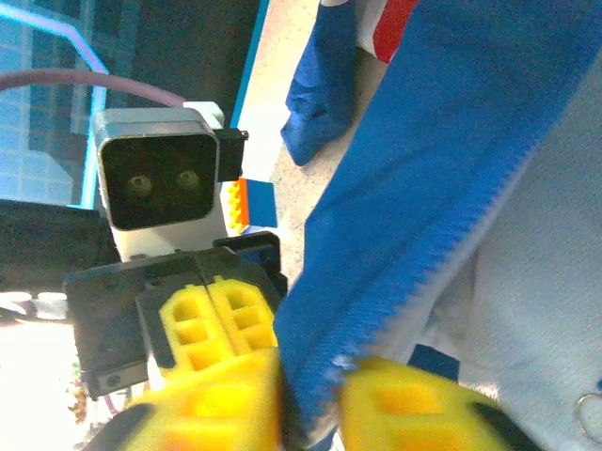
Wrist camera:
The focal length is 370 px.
Operator: Check whether the distance from the camera to the surface at <226, 158> exceeds 30 centimetres.
Robot: no
Operator: Depth estimate for the surface at <191, 150>, please.
Robot: approximately 14.3 centimetres
Operator: the depth at the surface at <243, 122>?
Robot: approximately 59.4 centimetres
